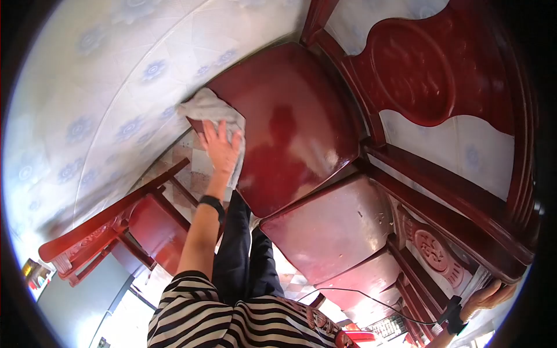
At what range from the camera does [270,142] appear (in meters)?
1.04

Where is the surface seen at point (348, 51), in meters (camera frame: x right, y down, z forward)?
(0.213, -0.342, 0.400)

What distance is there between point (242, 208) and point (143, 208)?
50.7 centimetres

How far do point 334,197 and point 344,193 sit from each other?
0.04 m

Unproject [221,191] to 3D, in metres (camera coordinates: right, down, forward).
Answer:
(-0.120, 0.049, 0.385)

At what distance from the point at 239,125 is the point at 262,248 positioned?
59.3cm

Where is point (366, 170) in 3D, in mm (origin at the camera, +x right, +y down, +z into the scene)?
(300, 4, 531)

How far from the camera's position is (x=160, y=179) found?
26.12 inches

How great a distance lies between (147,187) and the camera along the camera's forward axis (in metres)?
0.57

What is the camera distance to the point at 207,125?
0.43 meters

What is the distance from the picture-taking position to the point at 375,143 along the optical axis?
0.40 m

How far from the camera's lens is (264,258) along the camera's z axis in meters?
0.70

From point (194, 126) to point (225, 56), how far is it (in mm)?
222

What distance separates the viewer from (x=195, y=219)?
1.059 feet

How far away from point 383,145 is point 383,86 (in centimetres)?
18.2

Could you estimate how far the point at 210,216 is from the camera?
0.34m

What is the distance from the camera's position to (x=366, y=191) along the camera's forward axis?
0.51m
